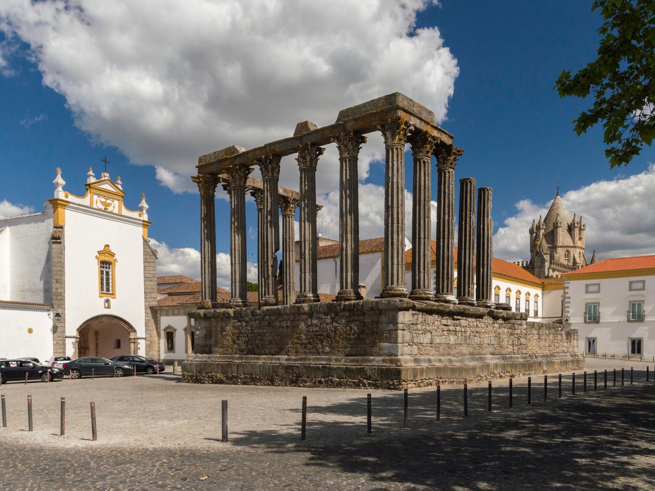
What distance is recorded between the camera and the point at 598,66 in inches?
288

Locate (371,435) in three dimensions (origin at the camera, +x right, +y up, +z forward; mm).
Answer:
(690, -2998, 8585)

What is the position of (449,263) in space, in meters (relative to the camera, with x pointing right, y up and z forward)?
(4.31, -0.63, 19.28)

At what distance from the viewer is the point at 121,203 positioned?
36.4 metres

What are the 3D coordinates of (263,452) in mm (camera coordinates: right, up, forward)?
(-885, -2875, 7612)

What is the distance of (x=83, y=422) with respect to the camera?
10979 millimetres

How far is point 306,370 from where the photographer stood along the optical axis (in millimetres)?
17512

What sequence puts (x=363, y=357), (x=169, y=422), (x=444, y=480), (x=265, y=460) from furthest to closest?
(x=363, y=357) > (x=169, y=422) > (x=265, y=460) > (x=444, y=480)

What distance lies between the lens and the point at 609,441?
8026mm

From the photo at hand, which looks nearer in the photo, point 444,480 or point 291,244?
point 444,480

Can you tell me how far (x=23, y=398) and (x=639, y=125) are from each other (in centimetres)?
1763

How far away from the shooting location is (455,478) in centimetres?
610

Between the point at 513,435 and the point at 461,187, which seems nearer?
the point at 513,435

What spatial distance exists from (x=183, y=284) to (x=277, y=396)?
33893 millimetres

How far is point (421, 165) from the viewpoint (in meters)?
17.6

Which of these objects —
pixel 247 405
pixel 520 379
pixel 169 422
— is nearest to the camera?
pixel 169 422

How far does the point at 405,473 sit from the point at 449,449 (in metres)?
1.43

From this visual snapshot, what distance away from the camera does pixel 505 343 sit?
2030 cm

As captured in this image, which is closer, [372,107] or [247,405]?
[247,405]

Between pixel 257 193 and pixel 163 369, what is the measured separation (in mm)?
12866

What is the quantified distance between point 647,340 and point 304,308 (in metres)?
35.4

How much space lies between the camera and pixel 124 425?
10425 mm

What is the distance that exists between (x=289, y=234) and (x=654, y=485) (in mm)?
18576
